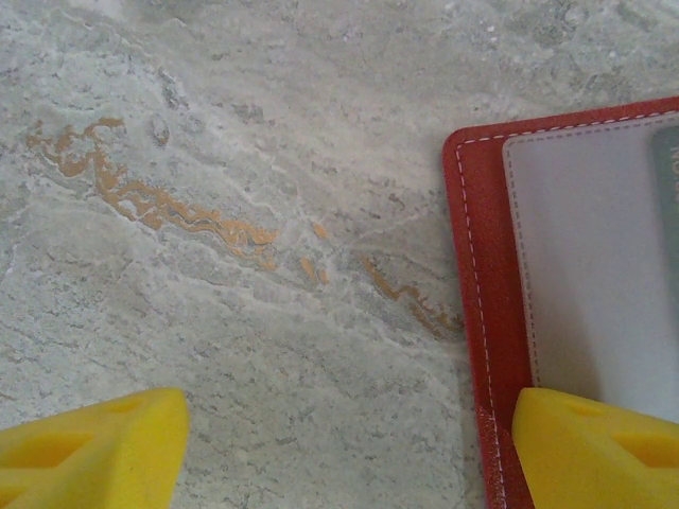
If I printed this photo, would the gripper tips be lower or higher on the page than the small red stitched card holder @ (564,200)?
The gripper tips are lower in the photo.
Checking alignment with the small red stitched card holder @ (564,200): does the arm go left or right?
Pretty sure it's right.
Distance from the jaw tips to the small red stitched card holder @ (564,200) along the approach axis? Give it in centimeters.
2.0cm along the approach axis.
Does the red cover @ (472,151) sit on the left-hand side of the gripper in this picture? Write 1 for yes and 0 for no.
0
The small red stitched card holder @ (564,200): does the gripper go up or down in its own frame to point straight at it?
Go up.
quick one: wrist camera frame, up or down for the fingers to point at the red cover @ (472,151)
Up in the wrist-cam view.
